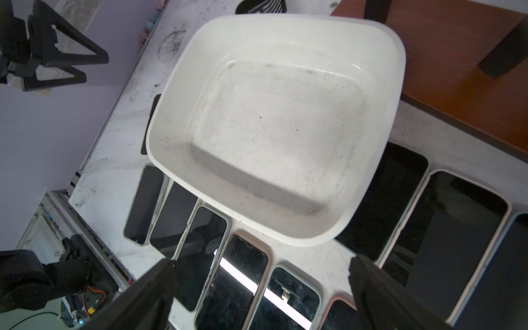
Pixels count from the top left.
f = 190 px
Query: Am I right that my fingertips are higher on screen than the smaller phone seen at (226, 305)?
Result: yes
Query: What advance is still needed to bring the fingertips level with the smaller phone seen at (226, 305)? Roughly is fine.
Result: about 10 centimetres
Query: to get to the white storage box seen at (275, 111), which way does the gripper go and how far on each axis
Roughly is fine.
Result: right: 2 centimetres; up: 1 centimetre; forward: 28 centimetres
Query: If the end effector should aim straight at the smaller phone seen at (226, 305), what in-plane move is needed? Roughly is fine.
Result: left: 5 centimetres; down: 22 centimetres
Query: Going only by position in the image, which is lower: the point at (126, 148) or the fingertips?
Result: the fingertips
